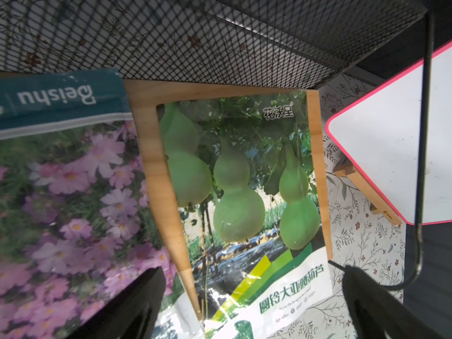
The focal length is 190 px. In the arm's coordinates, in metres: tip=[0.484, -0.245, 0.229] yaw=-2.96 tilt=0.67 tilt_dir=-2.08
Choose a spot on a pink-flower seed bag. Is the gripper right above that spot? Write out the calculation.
Pink-flower seed bag: pixel (68, 205)
Spot straight below the gripper: (222, 246)
Offset right in the picture ~ -0.081 m
Offset up in the picture ~ 0.034 m
Picture right, in the arm's axes = (cos(yaw), sin(yaw)) = (cos(-2.96), sin(-2.96)) = (-0.984, -0.181)
Picture up, in the arm's axes = (-sin(yaw), cos(yaw)) = (0.181, -0.984)
Move = offset right * picture right + offset up * picture up = -0.081 * (-0.984, -0.181) + 0.034 * (0.181, -0.984) = (0.086, -0.019) m
New position = tip + move = (0.484, -0.245) + (0.086, -0.019) = (0.570, -0.264) m
Distance to move = sqrt(0.086**2 + (-0.019)**2) = 0.088 m
Lined up (within 0.02 m)? 0.088 >= 0.02, so no
